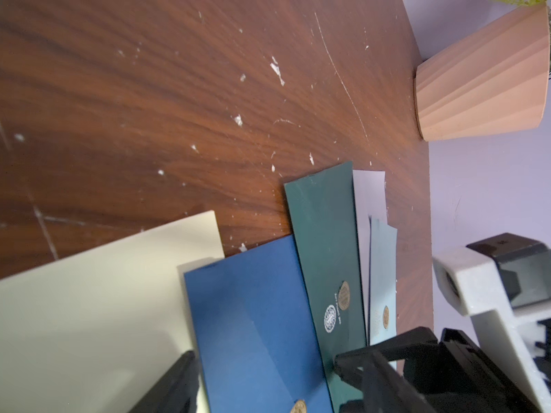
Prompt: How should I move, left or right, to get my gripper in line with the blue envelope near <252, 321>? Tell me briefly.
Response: Left, judging by the image.

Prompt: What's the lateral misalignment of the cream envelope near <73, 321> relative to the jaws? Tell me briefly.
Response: For the cream envelope near <73, 321>: 6 cm left.

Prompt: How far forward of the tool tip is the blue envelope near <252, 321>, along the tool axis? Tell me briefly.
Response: Around 3 cm forward.

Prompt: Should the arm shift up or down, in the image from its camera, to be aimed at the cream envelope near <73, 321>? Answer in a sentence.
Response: Head up to aim at the cream envelope near <73, 321>.

